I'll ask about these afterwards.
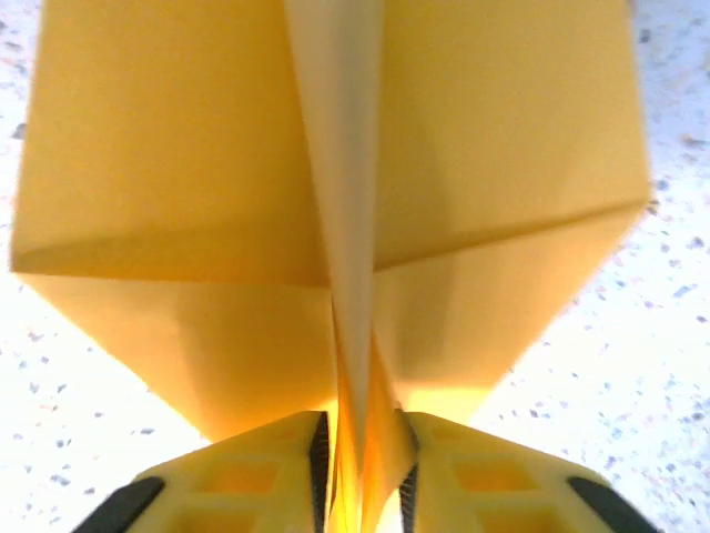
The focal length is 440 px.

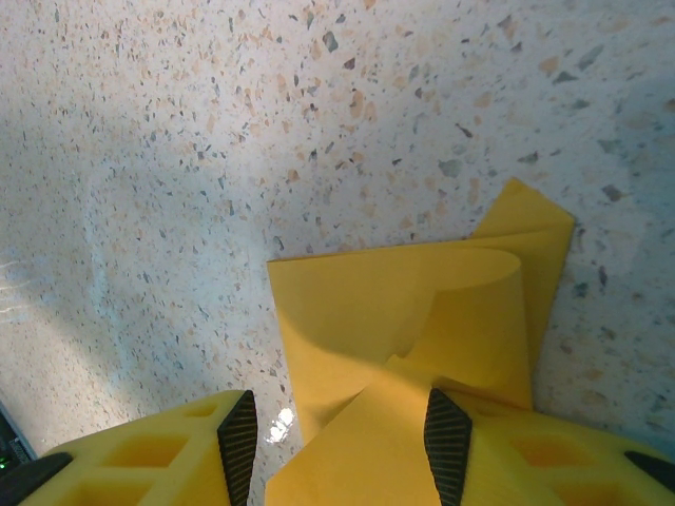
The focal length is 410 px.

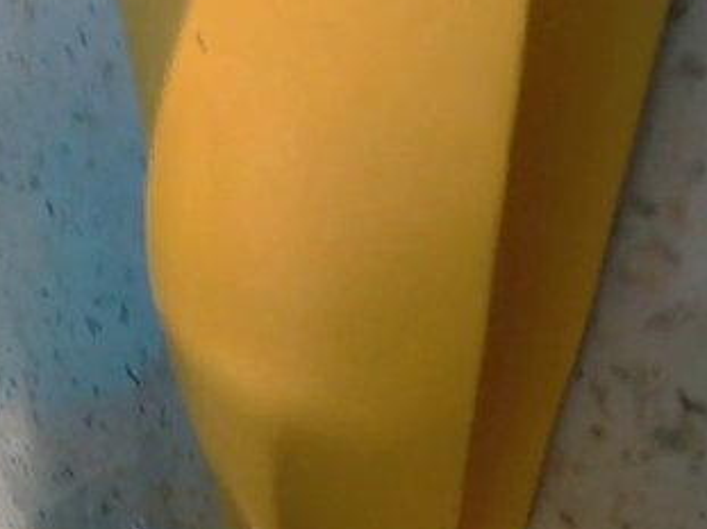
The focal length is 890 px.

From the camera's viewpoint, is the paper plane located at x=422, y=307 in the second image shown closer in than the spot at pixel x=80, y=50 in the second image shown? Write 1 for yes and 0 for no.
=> 1
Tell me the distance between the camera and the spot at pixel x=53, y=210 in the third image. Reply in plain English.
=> Depth: 14.5 cm.
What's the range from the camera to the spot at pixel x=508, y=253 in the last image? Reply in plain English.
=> Depth: 7.1 cm.
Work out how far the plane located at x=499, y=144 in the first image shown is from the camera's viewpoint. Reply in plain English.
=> Approximately 8.7 cm.
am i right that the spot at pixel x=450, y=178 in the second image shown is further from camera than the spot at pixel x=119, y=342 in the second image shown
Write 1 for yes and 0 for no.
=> 0
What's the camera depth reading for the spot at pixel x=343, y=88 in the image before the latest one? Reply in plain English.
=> Looks like 9.2 cm.
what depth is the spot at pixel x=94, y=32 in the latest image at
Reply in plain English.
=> 12.8 cm from the camera.
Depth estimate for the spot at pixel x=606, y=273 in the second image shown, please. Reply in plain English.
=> I'd say 6.7 cm.
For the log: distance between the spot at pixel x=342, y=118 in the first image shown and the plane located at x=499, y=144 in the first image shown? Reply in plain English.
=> ~3.2 cm
